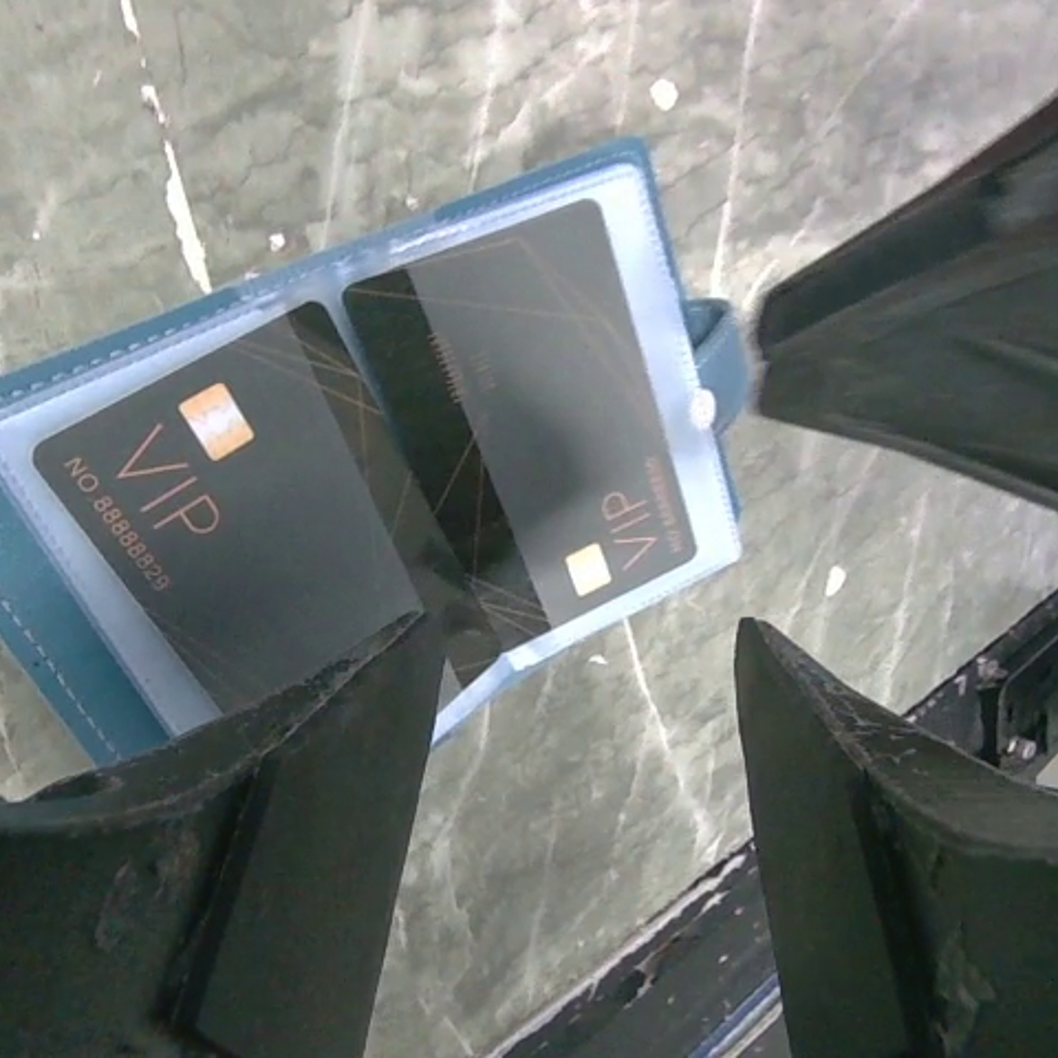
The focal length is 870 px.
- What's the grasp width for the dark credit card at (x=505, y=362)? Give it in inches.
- approx. 2.1 in
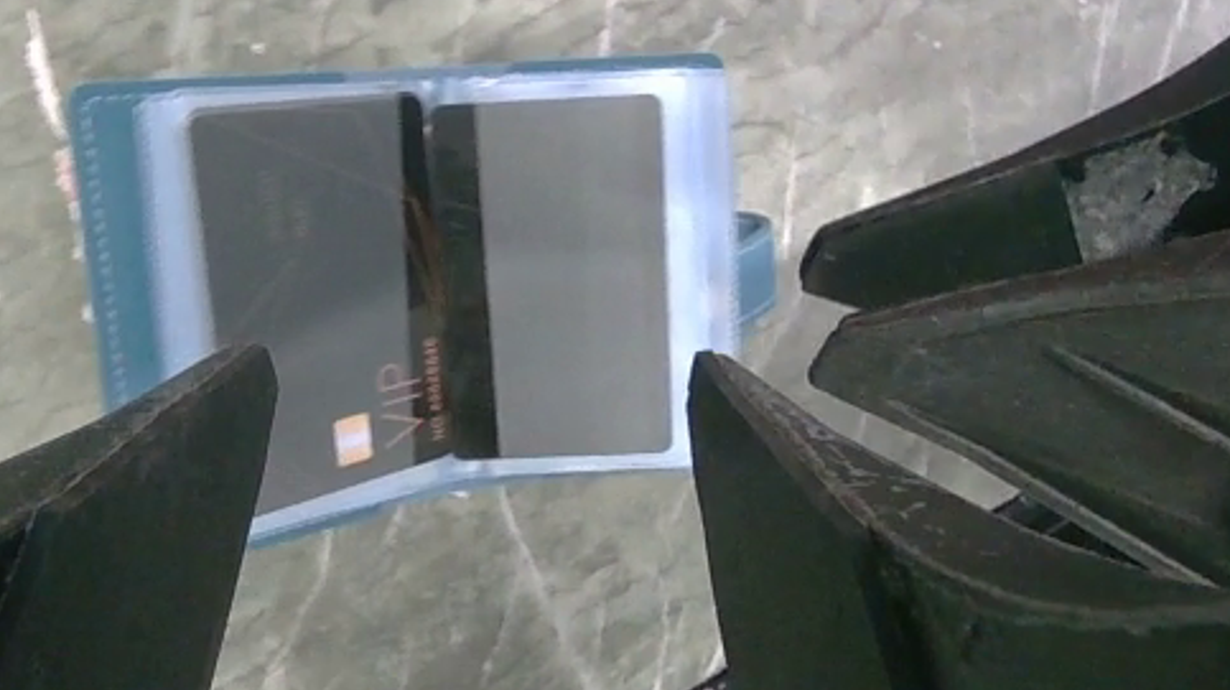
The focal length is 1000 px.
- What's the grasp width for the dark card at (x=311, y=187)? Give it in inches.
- approx. 2.1 in
